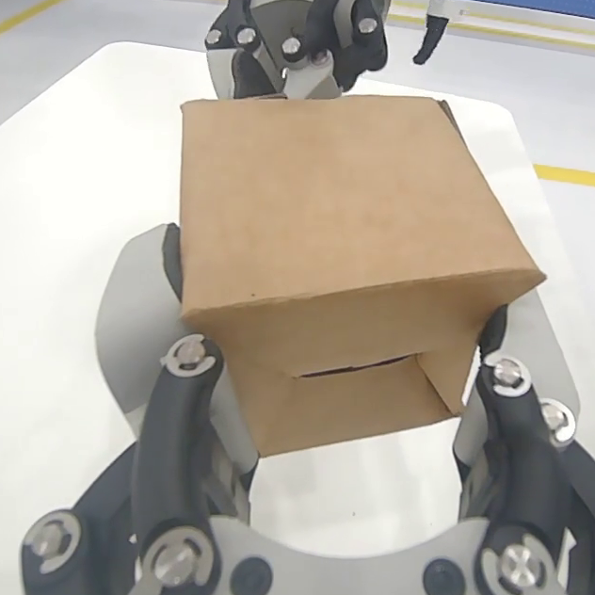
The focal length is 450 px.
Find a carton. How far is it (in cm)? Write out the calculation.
Location: (331, 208)
Opposite edges: (185, 279), (539, 269)
Apparent size = √((539 − 185)² + (279 − 269)²) = 354 px
Actual size ≈ 7.6 cm
Depth = focal length × actual size ÷ apparent size = 450 × 7.6 ÷ 354 = 9.7 cm
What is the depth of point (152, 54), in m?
0.632
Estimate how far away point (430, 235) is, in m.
0.102
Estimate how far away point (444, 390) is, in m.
0.144
